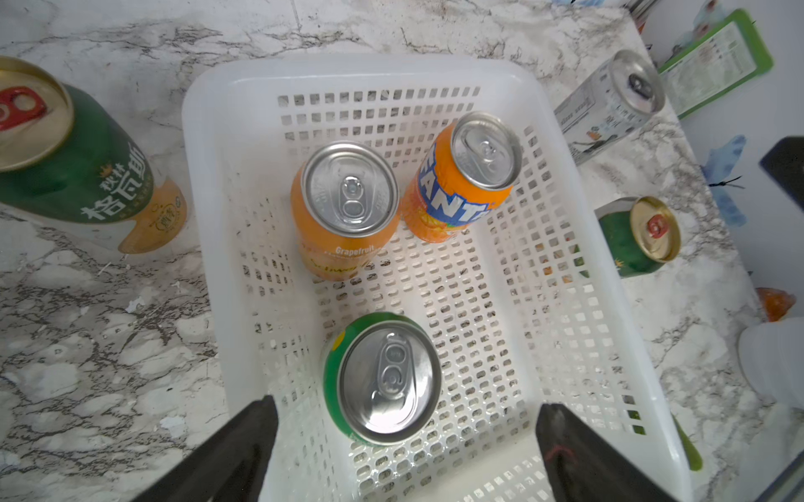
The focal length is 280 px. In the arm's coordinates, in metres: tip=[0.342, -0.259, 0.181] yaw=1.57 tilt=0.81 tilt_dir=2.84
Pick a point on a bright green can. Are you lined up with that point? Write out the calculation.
Bright green can: pixel (381, 367)
Where the gripper would land, going straight down: (378, 394)
Gap right in the picture ≈ 0.001 m
Gap up in the picture ≈ 0.012 m
Picture right, in the arm's axes = (cos(yaw), sin(yaw)) = (cos(1.57), sin(1.57)) = (0.001, 1.000)
Picture up, in the arm's axes = (-sin(yaw), cos(yaw)) = (-1.000, 0.001)
Move = gap right × picture right + gap up × picture up = 0.001 × (0.001, 1.000) + 0.012 × (-1.000, 0.001) = (-0.012, 0.001) m
Target = tip + move = (0.342, -0.259) + (-0.012, 0.001) = (0.330, -0.258) m
Length of the move = √((-0.012)² + 0.001²) = 0.012 m
Lined up (within 0.02 m)? 0.012 < 0.02, so yes
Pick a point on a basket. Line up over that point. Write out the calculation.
Basket: pixel (515, 297)
Where the gripper would land, going straight down: (378, 394)
Gap right in the picture ≈ 0.153 m
Gap up in the picture ≈ 0.064 m
Picture right, in the arm's axes = (cos(yaw), sin(yaw)) = (cos(1.57), sin(1.57)) = (0.001, 1.000)
Picture up, in the arm's axes = (-sin(yaw), cos(yaw)) = (-1.000, 0.001)
Move = gap right × picture right + gap up × picture up = 0.153 × (0.001, 1.000) + 0.064 × (-1.000, 0.001) = (-0.064, 0.153) m
Target = tip + move = (0.342, -0.259) + (-0.064, 0.153) = (0.278, -0.106) m
Length of the move = √((-0.064)² + 0.153²) = 0.166 m
Lined up before moving (within 0.02 m)? 0.166 ≥ 0.02, so no
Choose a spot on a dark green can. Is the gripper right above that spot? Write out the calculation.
Dark green can: pixel (637, 222)
Where the gripper would land, going straight down: (378, 394)
Gap right in the picture ≈ 0.212 m
Gap up in the picture ≈ 0.111 m
Picture right, in the arm's axes = (cos(yaw), sin(yaw)) = (cos(1.57), sin(1.57)) = (0.001, 1.000)
Picture up, in the arm's axes = (-sin(yaw), cos(yaw)) = (-1.000, 0.001)
Move = gap right × picture right + gap up × picture up = 0.212 × (0.001, 1.000) + 0.111 × (-1.000, 0.001) = (-0.111, 0.212) m
Target = tip + move = (0.342, -0.259) + (-0.111, 0.212) = (0.231, -0.047) m
Length of the move = √((-0.111)² + 0.212²) = 0.239 m
Lined up (within 0.02 m)? 0.239 ≥ 0.02, so no
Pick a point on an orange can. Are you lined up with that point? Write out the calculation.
Orange can: pixel (344, 192)
Where the gripper would land, going straight down: (378, 394)
Gap right in the picture ≈ -0.022 m
Gap up in the picture ≈ 0.096 m
Picture right, in the arm's axes = (cos(yaw), sin(yaw)) = (cos(1.57), sin(1.57)) = (0.001, 1.000)
Picture up, in the arm's axes = (-sin(yaw), cos(yaw)) = (-1.000, 0.001)
Move = gap right × picture right + gap up × picture up = -0.022 × (0.001, 1.000) + 0.096 × (-1.000, 0.001) = (-0.096, -0.022) m
Target = tip + move = (0.342, -0.259) + (-0.096, -0.022) = (0.246, -0.281) m
Length of the move = √((-0.096)² + (-0.022)²) = 0.098 m
Lined up (within 0.02 m)? 0.098 ≥ 0.02, so no
